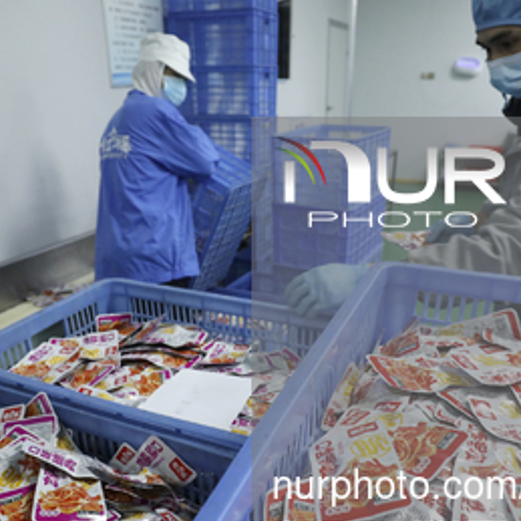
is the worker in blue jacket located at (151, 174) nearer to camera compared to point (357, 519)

No

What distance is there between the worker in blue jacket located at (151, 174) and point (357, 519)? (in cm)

Approximately 186 centimeters.

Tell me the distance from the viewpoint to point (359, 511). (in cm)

Roughly 78 centimeters from the viewpoint.

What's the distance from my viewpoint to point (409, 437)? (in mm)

About 895 millimeters from the camera.

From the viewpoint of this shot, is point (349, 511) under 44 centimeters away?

No

